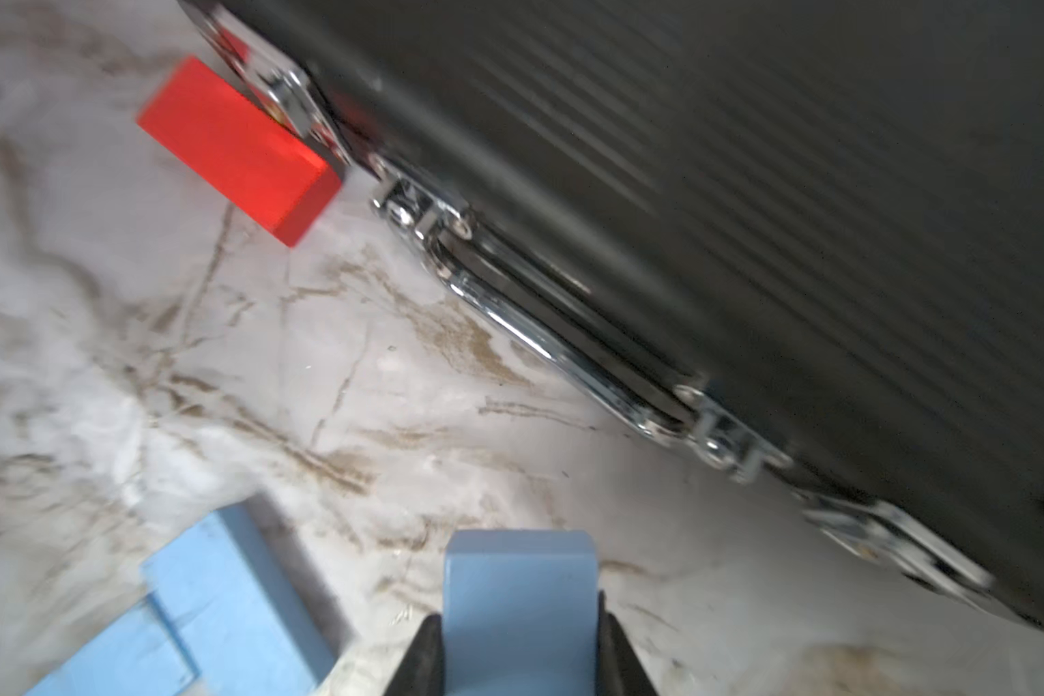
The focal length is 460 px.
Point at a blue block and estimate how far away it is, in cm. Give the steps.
Position in the image: (518, 576)
Edges: (444, 659), (595, 660)
Apparent size = sqrt((595 - 444)^2 + (660 - 659)^2) = 151 px
Real size: about 2.7 cm
Distance = focal length * real size / apparent size = 460 * 2.7 / 151 = 8.2 cm
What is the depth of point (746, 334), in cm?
10.2
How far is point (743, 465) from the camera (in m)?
0.119
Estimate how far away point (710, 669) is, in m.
0.154
